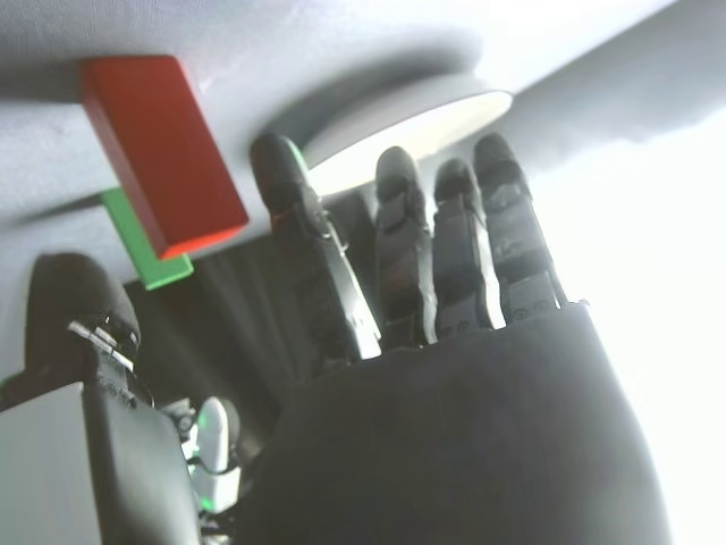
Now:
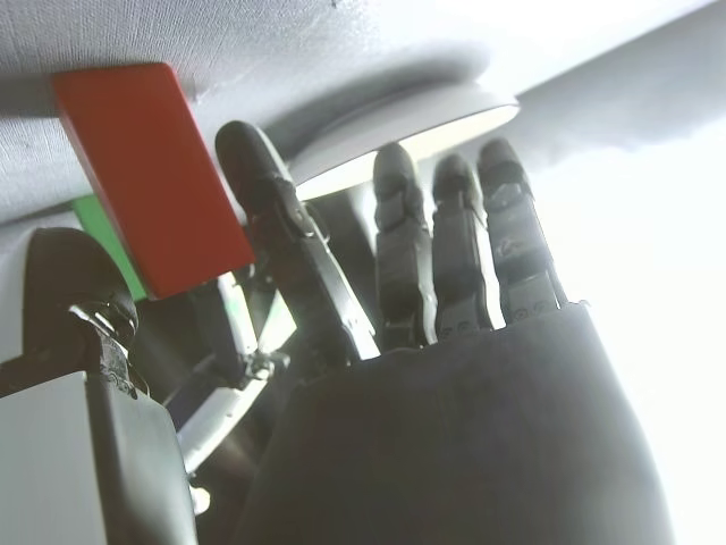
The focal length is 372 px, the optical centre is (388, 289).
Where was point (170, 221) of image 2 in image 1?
[172, 185]
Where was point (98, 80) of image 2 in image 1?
[112, 66]
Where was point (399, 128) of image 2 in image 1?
[393, 116]
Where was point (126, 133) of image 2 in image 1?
[135, 110]
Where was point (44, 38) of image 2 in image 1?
[66, 27]
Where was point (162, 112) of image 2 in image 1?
[166, 93]
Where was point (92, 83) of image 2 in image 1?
[107, 69]
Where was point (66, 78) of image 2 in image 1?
[86, 65]
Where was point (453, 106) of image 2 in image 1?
[443, 92]
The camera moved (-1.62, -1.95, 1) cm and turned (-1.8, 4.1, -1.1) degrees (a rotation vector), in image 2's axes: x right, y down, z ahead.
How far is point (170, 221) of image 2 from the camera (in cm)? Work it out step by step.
Same point in image 1: (172, 185)
Lens distortion: small
Without the rotation = (172, 185) rotated by (1.8, -4.1, 1.1) degrees = (135, 162)
Parallax in y = 162 - 221 = -59 px
Pixels from centre = 162 - 289 = -127 px
Depth = (focal length * move down - pixels from centre * move ahead) / parallax = (372 * (-1.95) - (-127) * 1) / (-59) = (-725.4 - (-127)) / (-59) = -598.4 / (-59) = 10.1 cm
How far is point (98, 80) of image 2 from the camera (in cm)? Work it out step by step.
Same point in image 1: (112, 66)
Lens distortion: small
Without the rotation = (112, 66) rotated by (1.8, -4.1, 1.1) degrees = (67, 30)
Parallax in y = 30 - 80 = -50 px
Pixels from centre = 30 - 289 = -259 px
Depth = (focal length * move down - pixels from centre * move ahead) / parallax = (372 * (-1.95) - (-259) * 1) / (-50) = (-725.4 - (-259)) / (-50) = -466.4 / (-50) = 9.3 cm
